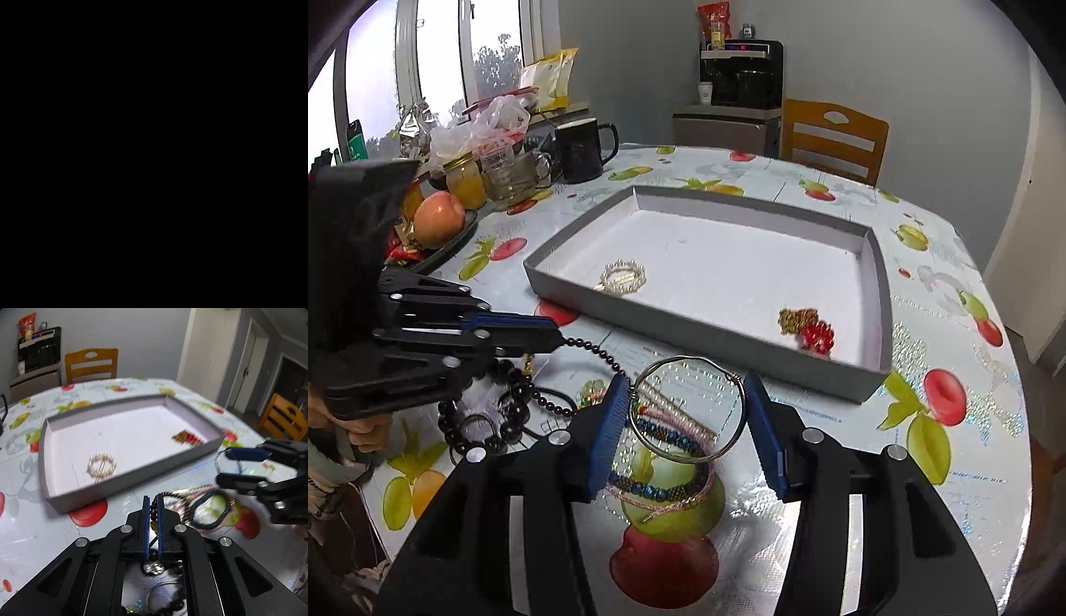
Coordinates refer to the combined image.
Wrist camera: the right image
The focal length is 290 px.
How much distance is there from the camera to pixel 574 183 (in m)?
0.493

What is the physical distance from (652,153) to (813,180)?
14.33 inches

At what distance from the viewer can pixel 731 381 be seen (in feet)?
0.599

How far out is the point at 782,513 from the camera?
120 millimetres

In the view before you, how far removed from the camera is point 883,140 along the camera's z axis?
0.745 meters

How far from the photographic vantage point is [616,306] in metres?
0.200

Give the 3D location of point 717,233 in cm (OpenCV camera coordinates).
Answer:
(3.8, -8.5, 31.2)

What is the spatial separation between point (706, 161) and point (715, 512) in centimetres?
58.2

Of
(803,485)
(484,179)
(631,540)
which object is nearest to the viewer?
(803,485)

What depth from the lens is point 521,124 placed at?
1.687 feet

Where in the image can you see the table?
(946, 479)

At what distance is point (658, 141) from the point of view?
1494 mm

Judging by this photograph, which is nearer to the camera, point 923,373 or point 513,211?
point 923,373

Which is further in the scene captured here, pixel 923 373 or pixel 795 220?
pixel 795 220

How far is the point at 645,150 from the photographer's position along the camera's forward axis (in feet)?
2.063

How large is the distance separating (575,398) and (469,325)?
0.084 metres

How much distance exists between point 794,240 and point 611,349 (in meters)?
0.223

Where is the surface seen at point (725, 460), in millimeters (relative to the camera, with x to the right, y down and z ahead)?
(24, 83, 147)
